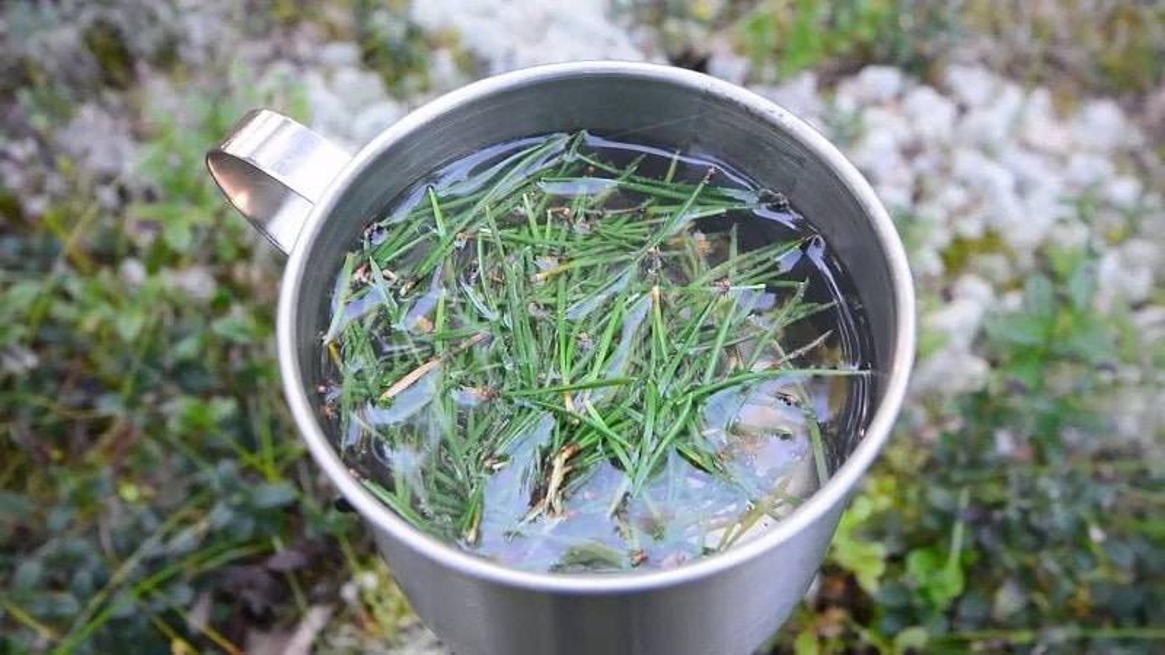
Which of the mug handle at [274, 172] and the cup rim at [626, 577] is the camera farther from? the mug handle
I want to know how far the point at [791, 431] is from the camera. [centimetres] 25.7 centimetres
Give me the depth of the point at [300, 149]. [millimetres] 244 millimetres
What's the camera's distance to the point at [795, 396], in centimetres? 26.0 centimetres
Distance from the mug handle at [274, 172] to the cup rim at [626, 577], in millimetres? 82 millimetres
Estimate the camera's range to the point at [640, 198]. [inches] 11.2 inches
